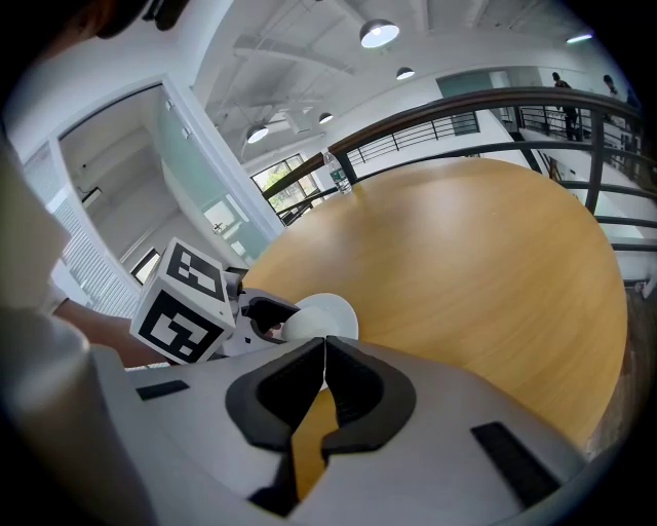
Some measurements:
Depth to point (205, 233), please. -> I'd estimate 293.4 centimeters.
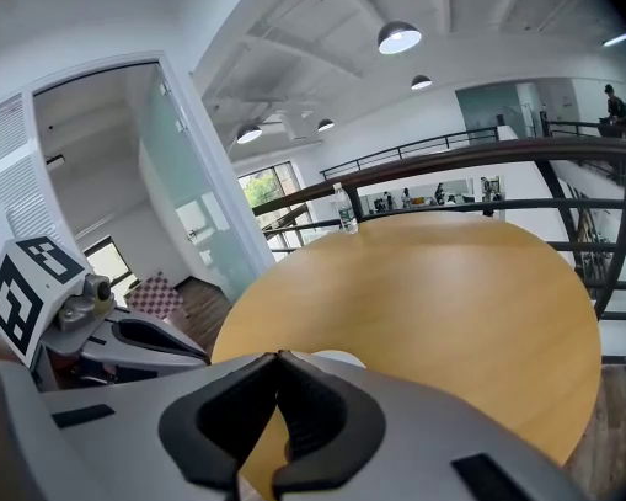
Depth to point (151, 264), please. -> I'd estimate 282.7 centimeters.
